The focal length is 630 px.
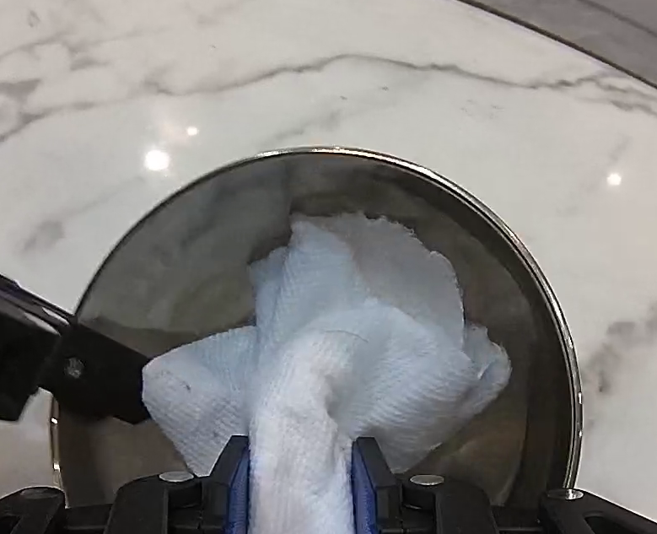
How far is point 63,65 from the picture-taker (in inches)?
13.48

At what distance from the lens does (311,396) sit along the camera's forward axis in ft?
0.441

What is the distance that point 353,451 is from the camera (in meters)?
0.125

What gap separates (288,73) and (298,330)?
0.225 meters

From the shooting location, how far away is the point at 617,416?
22.3 centimetres

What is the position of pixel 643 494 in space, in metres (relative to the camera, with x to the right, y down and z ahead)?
(0.119, 0.083, 0.204)

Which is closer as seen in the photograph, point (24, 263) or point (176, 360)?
point (176, 360)

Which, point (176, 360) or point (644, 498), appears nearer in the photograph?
point (176, 360)

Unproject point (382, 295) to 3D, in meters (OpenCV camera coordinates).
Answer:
(0.012, 0.006, 0.140)

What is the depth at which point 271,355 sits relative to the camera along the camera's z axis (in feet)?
0.478

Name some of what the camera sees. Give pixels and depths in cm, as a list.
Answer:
- bowl (527, 323): 12.2 cm
- paper towel (352, 323): 13.9 cm

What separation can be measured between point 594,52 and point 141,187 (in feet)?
3.458

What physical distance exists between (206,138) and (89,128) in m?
0.065

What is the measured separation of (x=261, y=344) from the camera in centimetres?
15.0

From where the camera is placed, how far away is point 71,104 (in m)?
0.320

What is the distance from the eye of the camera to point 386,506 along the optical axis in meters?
0.100

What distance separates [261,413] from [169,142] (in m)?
0.200

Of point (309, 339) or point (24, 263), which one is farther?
point (24, 263)
